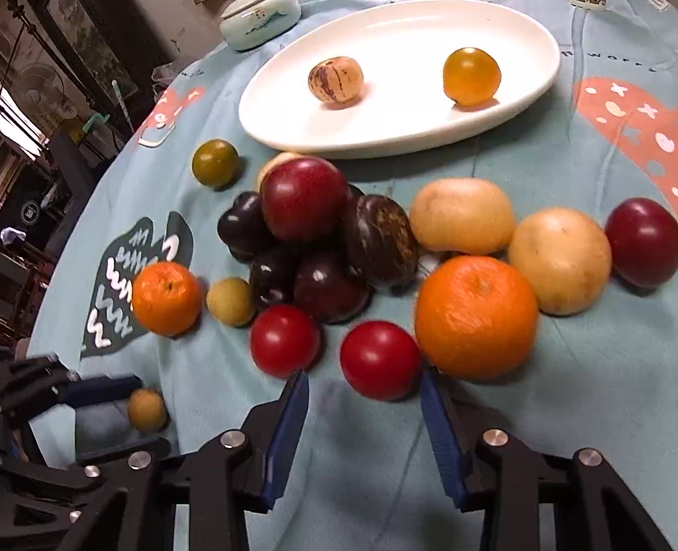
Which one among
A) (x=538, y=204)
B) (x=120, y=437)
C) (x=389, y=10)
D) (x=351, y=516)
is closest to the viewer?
(x=351, y=516)

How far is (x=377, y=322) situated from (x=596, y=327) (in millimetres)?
95

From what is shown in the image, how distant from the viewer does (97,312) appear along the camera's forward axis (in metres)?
0.224

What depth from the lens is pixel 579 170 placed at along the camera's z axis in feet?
0.457

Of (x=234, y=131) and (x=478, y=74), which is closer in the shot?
(x=478, y=74)

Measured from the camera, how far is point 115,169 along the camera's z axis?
0.383m

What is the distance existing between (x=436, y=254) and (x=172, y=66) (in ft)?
4.165

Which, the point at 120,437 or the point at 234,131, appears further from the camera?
the point at 234,131

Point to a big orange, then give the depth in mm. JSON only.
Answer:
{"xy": [476, 316], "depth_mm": 97}

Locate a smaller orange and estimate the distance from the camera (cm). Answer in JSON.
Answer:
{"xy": [166, 298], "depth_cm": 16.7}

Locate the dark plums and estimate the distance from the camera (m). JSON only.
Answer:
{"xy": [331, 287], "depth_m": 0.139}

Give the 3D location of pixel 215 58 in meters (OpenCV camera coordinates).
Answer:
(-0.225, -0.382, 0.457)

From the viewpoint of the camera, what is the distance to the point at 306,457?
0.126 metres

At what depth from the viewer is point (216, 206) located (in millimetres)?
234

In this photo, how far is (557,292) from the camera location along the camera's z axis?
0.102 metres

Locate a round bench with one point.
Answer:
[636,425]

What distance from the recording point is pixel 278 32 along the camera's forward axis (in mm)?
410

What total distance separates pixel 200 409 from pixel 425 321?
12.9 cm

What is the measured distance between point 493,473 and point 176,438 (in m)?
0.165

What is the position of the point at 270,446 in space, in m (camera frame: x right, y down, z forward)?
(-0.018, 0.043, 0.075)

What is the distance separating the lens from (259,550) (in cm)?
10.8
